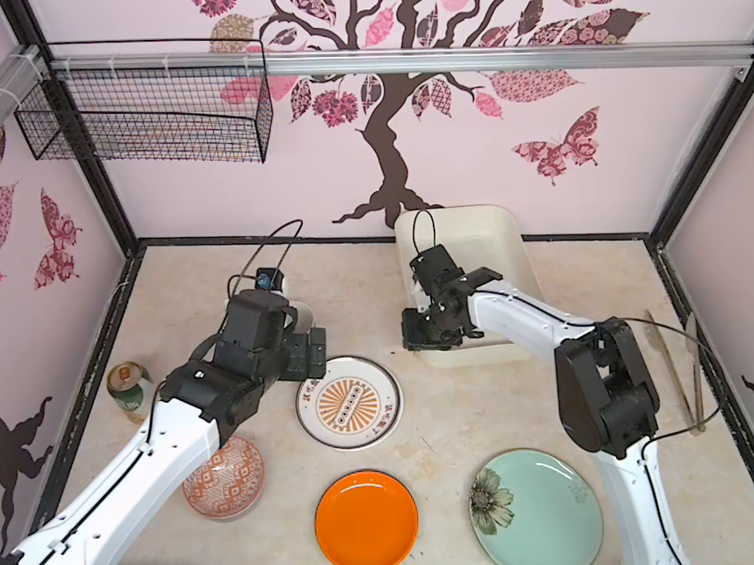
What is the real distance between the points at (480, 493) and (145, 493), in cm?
55.8
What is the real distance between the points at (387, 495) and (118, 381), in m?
0.461
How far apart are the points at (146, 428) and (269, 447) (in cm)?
44.7
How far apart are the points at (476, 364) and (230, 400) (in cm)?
58.2
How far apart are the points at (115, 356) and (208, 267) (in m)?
0.261
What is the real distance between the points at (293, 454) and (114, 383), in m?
0.307
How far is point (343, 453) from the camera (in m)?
0.928
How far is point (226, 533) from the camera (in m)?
0.842
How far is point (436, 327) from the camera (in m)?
0.889
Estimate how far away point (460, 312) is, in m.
0.782
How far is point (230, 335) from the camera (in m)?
0.600
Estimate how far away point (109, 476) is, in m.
0.470
